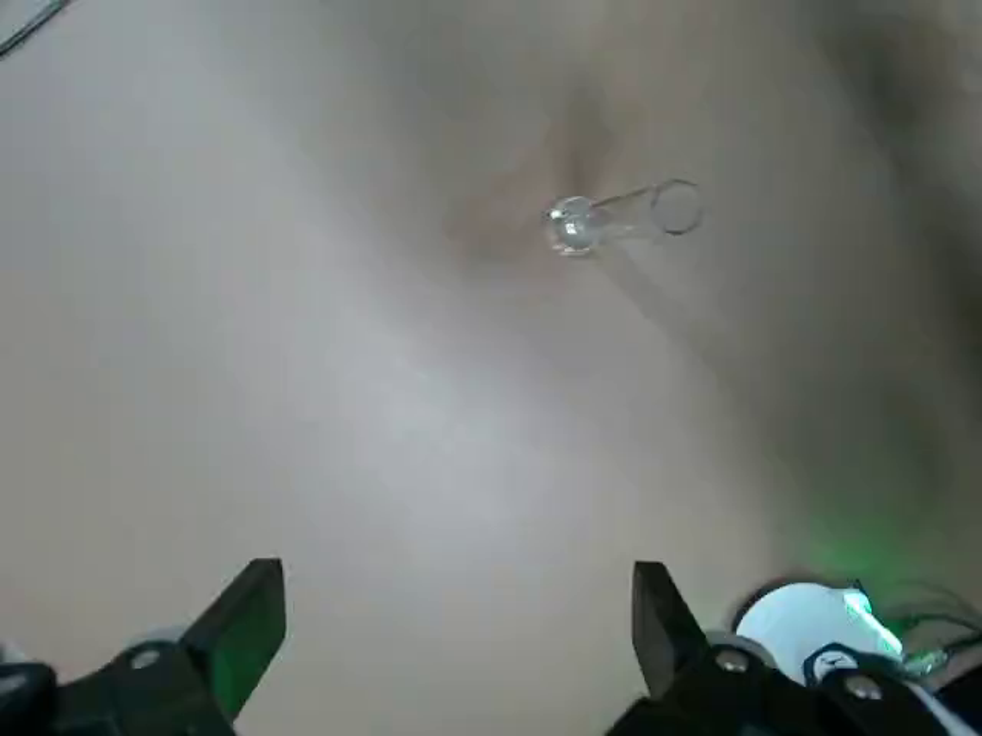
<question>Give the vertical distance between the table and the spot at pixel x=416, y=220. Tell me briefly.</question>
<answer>It's 0.000 meters up.</answer>
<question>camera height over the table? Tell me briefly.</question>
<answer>It's 0.572 meters up.</answer>
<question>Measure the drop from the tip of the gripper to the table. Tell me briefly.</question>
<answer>I'd estimate 0.430 meters.</answer>
